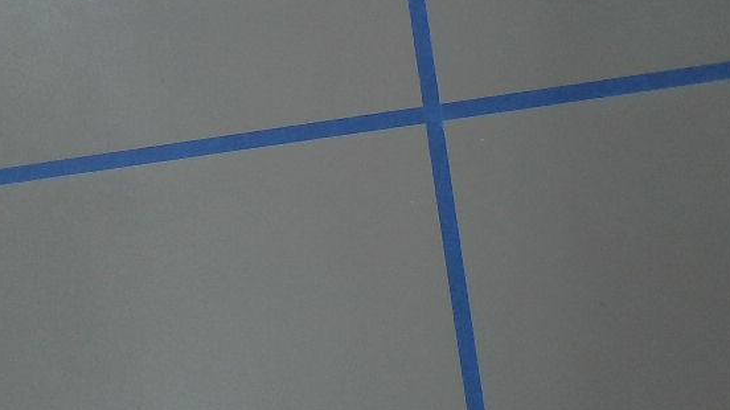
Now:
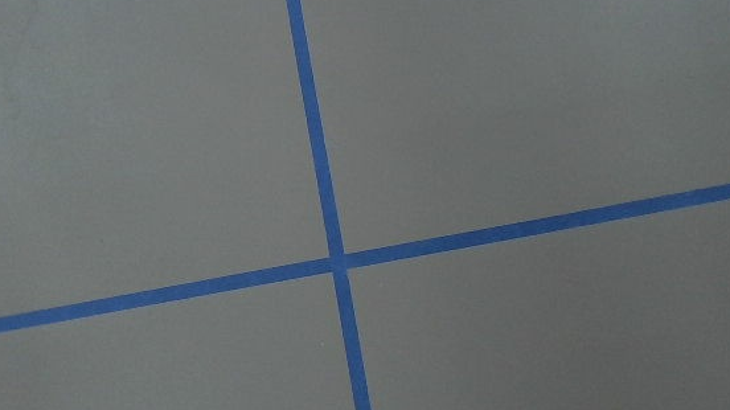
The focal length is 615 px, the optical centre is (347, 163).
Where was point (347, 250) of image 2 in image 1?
[443, 99]
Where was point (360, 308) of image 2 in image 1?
[456, 164]
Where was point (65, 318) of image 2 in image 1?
[125, 163]
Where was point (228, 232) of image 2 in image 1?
[307, 74]
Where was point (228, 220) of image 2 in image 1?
[307, 60]
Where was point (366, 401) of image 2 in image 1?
[459, 263]
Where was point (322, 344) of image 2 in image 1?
[411, 201]
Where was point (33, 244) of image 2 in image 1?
[88, 81]
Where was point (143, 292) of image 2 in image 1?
[212, 138]
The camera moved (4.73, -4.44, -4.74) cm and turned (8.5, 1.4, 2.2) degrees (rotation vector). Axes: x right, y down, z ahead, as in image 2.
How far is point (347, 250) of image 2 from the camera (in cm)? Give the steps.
In image 1: (443, 99)
Lens distortion: small
With the camera's turn undone = (443, 99) rotated by (-8.5, -1.4, -2.2) degrees = (426, 187)
Parallax in x = 426 - 347 = 79 px
Pixels from centre = 426 - 347 = 79 px
Depth = (focal length × move right - pixels from centre × move ahead) / parallax = (615 × 4.73 - 79 × (-4.74)) / 79 = (2908.95 - (-374.46)) / 79 = 3283.41 / 79 = 41.6 cm
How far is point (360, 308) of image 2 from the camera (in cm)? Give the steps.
In image 1: (456, 164)
Lens distortion: small
With the camera's turn undone = (456, 164) rotated by (-8.5, -1.4, -2.2) degrees = (443, 252)
Parallax in x = 443 - 360 = 83 px
Pixels from centre = 443 - 347 = 96 px
Depth = (focal length × move right - pixels from centre × move ahead) / parallax = (615 × 4.73 - 96 × (-4.74)) / 83 = (2908.95 - (-455.04)) / 83 = 3363.99 / 83 = 40.5 cm
